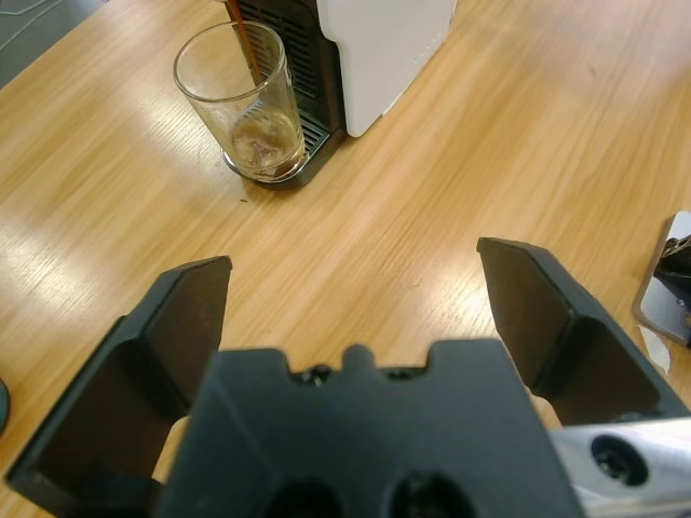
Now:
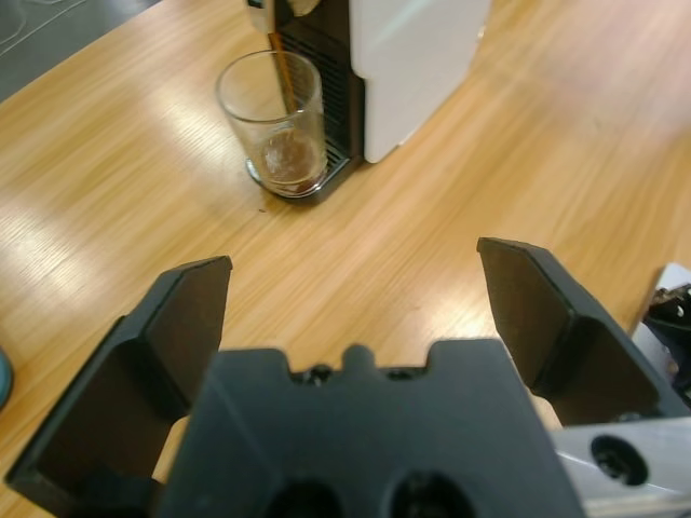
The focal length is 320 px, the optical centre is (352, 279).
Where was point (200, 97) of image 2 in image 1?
[168, 87]
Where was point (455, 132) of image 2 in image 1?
[440, 94]
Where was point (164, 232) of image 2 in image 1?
[145, 233]
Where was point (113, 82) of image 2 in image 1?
[78, 82]
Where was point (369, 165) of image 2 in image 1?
[353, 140]
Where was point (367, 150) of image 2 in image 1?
[349, 124]
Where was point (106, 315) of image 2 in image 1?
[95, 325]
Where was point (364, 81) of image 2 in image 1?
[336, 45]
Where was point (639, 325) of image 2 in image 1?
[650, 280]
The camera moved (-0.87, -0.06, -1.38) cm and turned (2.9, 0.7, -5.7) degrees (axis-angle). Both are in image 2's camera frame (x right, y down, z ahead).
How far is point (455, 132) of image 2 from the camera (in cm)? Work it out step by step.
In image 1: (440, 94)
Lens distortion: small
With the camera's turn undone = (440, 94) rotated by (-2.9, -0.7, 5.7) degrees = (450, 125)
Shift in y = 125 - 132 = -7 px, too small to triangulate
Depth: about 35.0 cm
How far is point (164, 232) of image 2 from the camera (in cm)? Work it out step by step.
In image 1: (145, 233)
Lens distortion: small
With the camera's turn undone = (145, 233) rotated by (-2.9, -0.7, 5.7) degrees = (146, 229)
Shift in x = 146 - 164 = -18 px
Pixels from centre = 146 - 352 = -206 px
Depth = (focal length * move right - pixels from centre * move ahead) / shift = (320 * (-0.87) - (-206) * (-1.38)) / (-18) = (-278.4 - 284.28) / (-18) = -562.68 / (-18) = 31.3 cm
